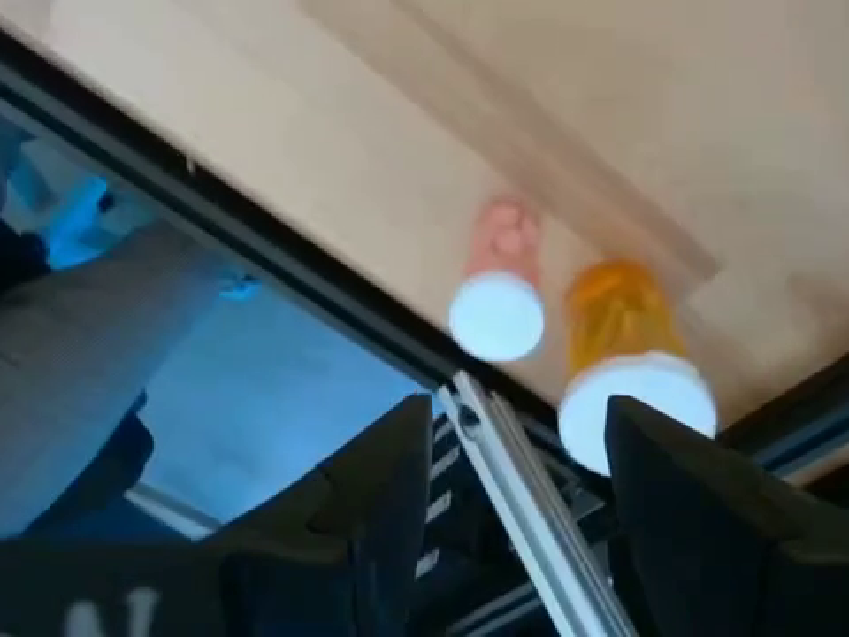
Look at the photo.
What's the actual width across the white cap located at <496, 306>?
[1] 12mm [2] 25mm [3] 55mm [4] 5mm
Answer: [2]
